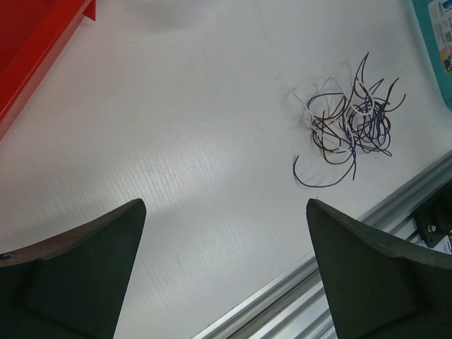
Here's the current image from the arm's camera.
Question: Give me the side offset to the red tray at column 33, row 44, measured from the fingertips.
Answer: Left: 118 mm

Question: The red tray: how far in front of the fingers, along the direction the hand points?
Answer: 101 mm

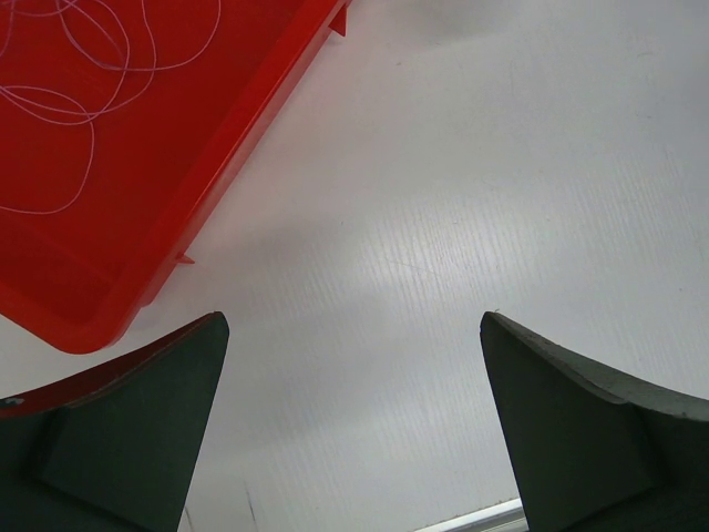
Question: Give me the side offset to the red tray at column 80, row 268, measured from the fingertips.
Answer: Left: 163 mm

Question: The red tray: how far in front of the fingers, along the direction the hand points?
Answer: 98 mm

